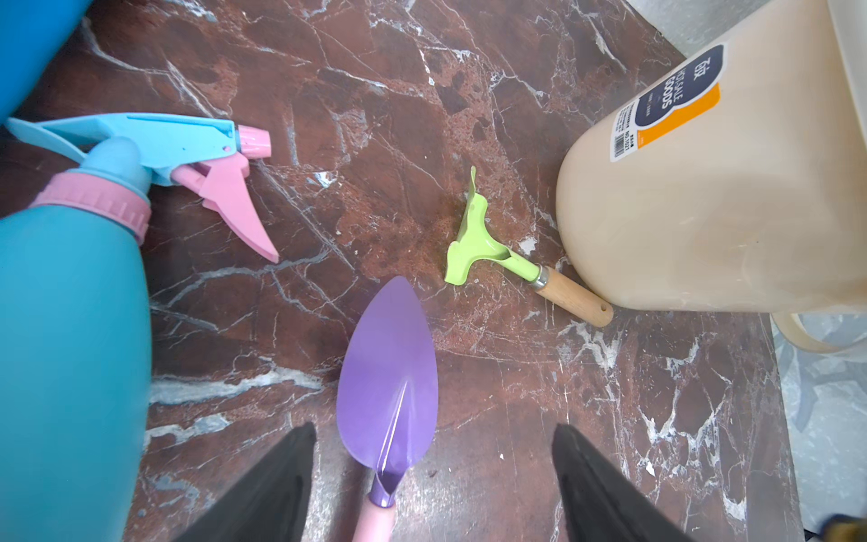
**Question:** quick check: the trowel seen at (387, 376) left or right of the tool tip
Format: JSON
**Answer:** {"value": "left"}

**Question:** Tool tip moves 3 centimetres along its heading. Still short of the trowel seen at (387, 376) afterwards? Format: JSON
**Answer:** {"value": true}

